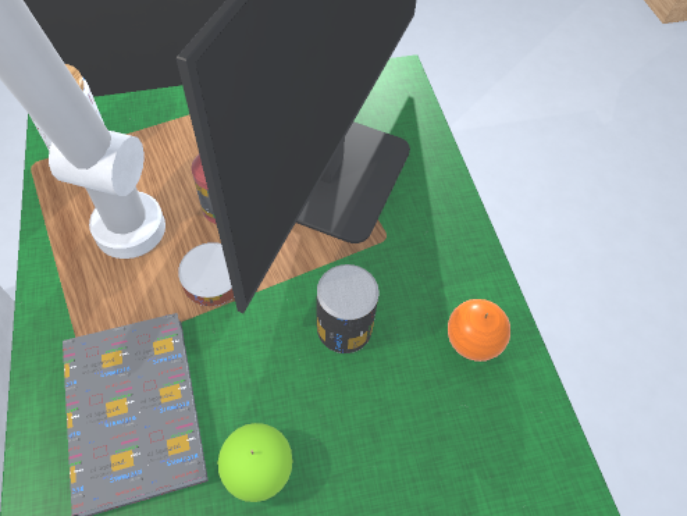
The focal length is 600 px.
Q: the camera and the monitor near <303, 82> more than 140 cm apart? Yes or no?
A: no
Q: depth from camera for pixel <413, 224>
(in cm) No need to be exact.
A: I'd say 90 cm.
Q: how far between the can near <206, 276> and the monitor near <303, 82>
(in cm) No need to be exact.
A: Looks like 31 cm.
